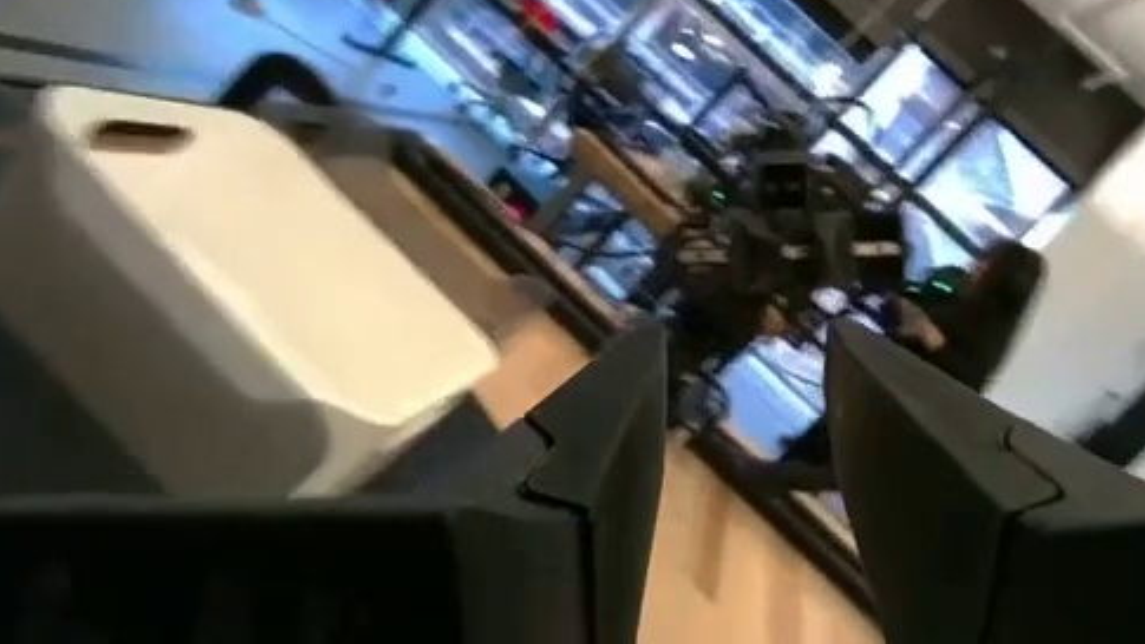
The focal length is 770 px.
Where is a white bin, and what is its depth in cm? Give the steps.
Position in the image: (237, 324)
Endpoints: (33, 120), (378, 465)
Size in pixels = √((378 − 33)² + (465 − 120)²) = 488 px
Physical size ≈ 18.2 cm
Distance = focal length × physical size ÷ size in pixels = 770 × 18.2 ÷ 488 = 28.7 cm
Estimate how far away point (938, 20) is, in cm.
432.1
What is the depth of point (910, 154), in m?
4.320
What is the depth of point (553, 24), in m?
4.327
